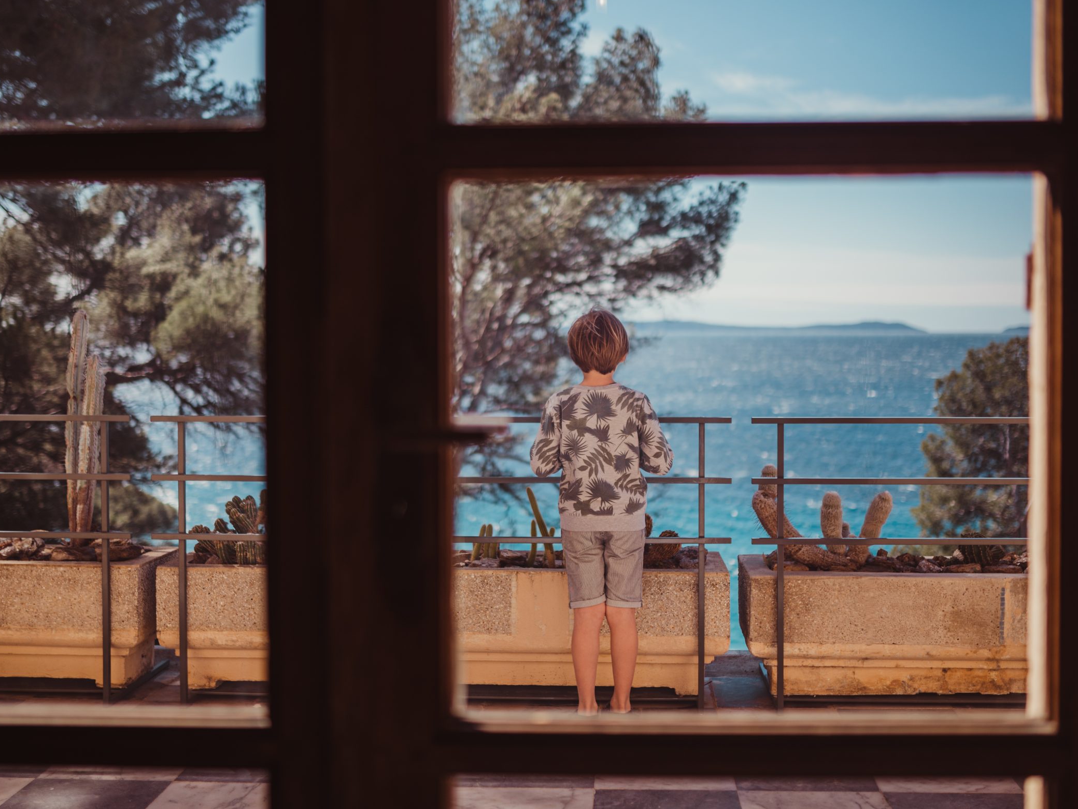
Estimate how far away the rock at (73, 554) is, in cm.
329.1
